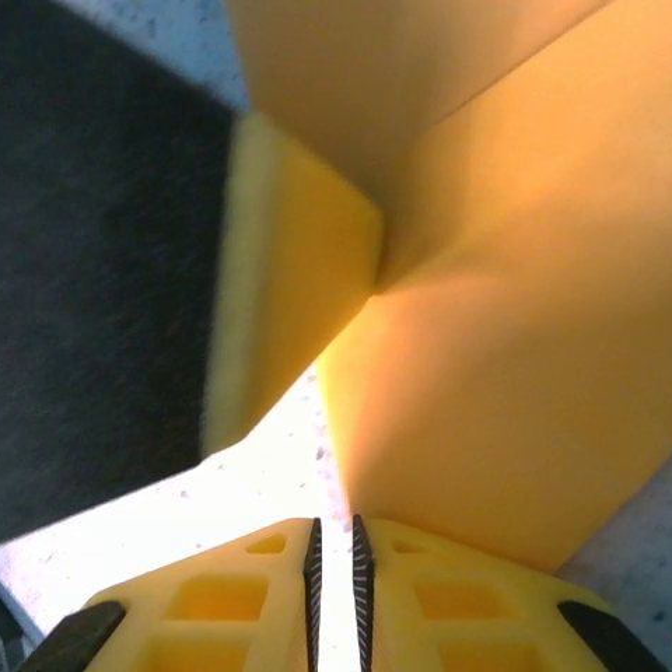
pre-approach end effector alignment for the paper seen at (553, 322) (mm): 27 to the right; 44 up
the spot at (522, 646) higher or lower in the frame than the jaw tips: lower
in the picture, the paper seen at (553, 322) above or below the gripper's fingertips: above
